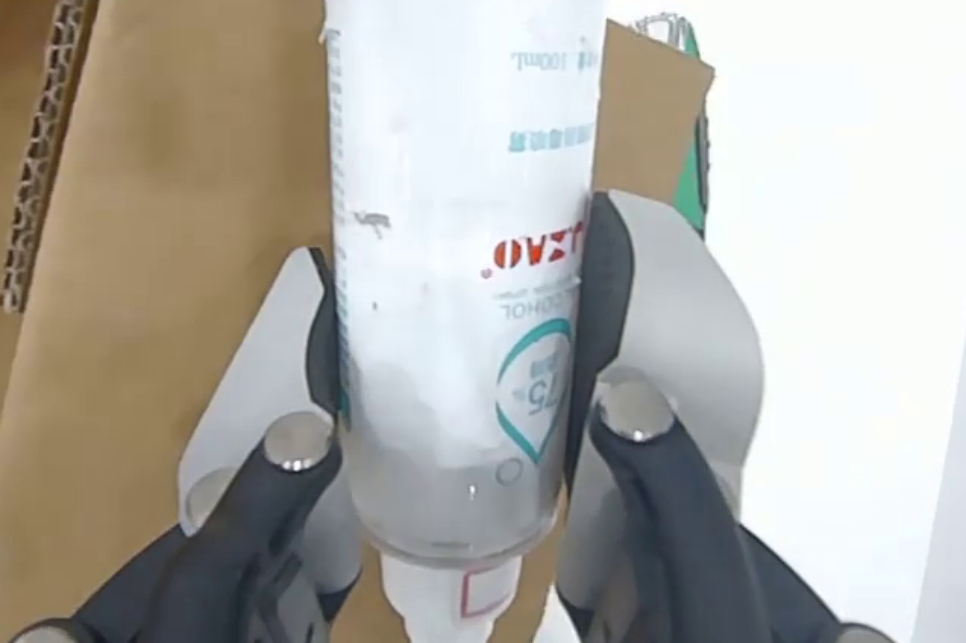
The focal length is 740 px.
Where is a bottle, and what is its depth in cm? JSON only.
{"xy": [466, 40], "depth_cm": 9.1}
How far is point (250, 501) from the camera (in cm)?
8.1
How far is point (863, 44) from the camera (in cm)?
27.0
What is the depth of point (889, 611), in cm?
28.5
